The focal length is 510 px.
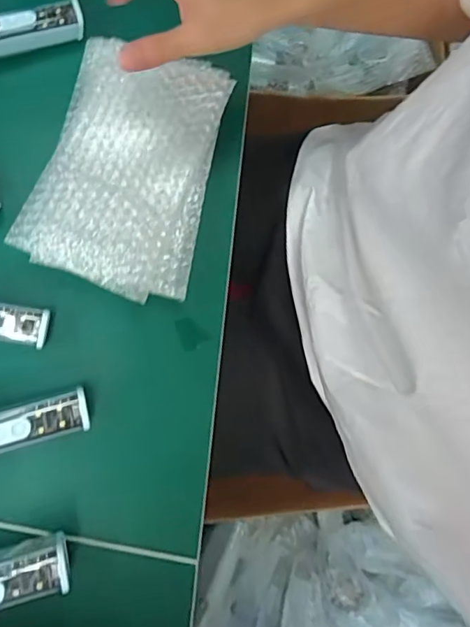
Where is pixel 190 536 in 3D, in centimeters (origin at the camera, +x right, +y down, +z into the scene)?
(-4.5, 15.8, 45.8)

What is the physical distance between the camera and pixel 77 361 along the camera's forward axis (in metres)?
0.451

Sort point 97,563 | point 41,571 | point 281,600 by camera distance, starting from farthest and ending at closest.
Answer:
point 281,600 → point 97,563 → point 41,571

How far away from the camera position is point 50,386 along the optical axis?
436 millimetres

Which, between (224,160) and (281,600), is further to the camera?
(281,600)

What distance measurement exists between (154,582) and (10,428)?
15.8 cm

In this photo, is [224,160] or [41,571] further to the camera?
[224,160]

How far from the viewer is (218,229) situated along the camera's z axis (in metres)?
0.478

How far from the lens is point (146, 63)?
0.302m

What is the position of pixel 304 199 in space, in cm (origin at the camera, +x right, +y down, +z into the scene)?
(6.5, -12.3, 52.5)

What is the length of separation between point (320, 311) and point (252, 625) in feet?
1.611

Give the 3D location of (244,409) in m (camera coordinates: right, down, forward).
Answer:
(-0.001, 0.080, 0.562)

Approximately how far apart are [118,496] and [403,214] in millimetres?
304

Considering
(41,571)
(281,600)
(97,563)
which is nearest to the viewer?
(41,571)

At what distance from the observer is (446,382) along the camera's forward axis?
32.4 cm

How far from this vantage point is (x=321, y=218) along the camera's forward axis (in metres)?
0.505

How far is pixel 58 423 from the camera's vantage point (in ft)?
1.313

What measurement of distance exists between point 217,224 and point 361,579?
552mm

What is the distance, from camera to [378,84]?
93.0cm

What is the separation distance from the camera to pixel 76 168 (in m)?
0.407

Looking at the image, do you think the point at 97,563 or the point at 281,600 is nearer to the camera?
the point at 97,563

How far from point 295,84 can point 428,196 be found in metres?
0.636

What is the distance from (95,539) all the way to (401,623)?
51.9 cm
